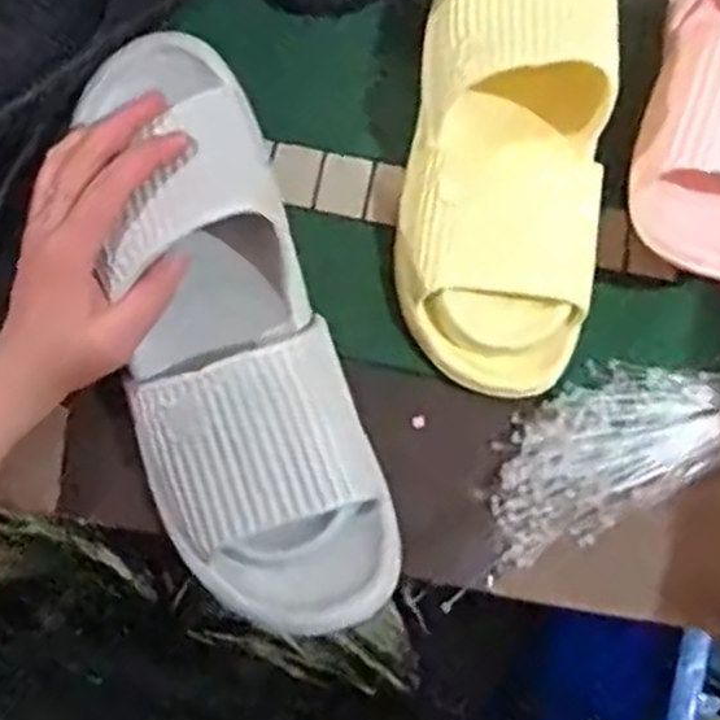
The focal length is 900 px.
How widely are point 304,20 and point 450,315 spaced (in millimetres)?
222

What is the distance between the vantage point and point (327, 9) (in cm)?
56.1

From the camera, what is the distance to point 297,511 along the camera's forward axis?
44.4 cm

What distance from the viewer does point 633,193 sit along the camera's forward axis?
1.609ft

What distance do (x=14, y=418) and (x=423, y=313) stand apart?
0.725 ft

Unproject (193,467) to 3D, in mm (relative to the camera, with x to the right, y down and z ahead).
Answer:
(-84, 53, 447)

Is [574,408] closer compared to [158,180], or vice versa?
[158,180]

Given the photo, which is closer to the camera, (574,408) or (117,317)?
(117,317)

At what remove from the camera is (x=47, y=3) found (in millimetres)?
461

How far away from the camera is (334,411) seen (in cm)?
45.1

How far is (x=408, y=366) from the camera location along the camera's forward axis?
0.508m

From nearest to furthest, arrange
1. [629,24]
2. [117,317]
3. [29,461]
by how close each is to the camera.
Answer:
[117,317], [29,461], [629,24]

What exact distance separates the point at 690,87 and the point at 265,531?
1.033ft

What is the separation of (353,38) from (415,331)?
0.674ft

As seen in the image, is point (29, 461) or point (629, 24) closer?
point (29, 461)

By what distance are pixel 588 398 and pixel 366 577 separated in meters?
0.155

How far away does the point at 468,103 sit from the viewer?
0.479 m

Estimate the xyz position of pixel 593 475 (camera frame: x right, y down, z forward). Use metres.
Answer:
(0.123, 0.061, 0.495)

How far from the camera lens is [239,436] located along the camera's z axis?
1.439 ft

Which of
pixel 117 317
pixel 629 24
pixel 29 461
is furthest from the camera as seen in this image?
pixel 629 24

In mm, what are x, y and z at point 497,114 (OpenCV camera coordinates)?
(74, -133, 487)

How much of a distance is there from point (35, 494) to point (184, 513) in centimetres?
9.5

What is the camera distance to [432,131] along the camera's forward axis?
48.9 centimetres
